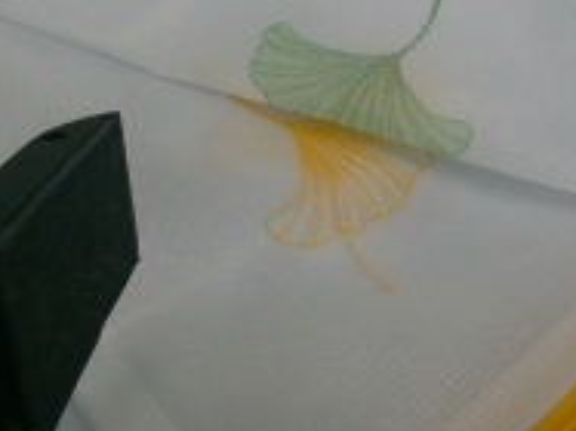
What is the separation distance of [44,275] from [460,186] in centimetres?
10.0

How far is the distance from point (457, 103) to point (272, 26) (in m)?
0.051

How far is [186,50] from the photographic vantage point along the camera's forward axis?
0.165m

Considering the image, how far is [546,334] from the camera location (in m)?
0.135

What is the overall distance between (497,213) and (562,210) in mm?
15

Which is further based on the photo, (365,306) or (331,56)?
(331,56)

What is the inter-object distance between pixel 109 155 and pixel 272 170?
60 mm

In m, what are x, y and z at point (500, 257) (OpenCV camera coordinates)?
(0.046, 0.009, 0.143)

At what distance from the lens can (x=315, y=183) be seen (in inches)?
5.88

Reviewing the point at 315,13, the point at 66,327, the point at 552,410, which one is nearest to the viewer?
the point at 66,327

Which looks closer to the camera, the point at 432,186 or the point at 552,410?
the point at 552,410

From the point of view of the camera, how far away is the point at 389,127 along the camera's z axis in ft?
0.515

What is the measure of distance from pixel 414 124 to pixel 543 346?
58 mm

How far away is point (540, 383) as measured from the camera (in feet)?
0.425

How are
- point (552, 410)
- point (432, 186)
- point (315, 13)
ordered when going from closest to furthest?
point (552, 410) < point (432, 186) < point (315, 13)

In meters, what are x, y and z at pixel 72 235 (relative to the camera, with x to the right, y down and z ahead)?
(-0.026, 0.002, 0.084)

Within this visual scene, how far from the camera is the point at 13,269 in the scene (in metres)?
0.071

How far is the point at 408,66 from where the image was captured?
166 millimetres

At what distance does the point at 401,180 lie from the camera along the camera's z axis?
0.151 metres

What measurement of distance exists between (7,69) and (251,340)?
8.7 centimetres

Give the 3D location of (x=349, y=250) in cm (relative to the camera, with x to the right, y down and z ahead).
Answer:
(1.3, 0.7, 14.2)

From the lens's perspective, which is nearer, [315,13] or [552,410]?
[552,410]

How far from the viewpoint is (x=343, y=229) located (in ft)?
0.474
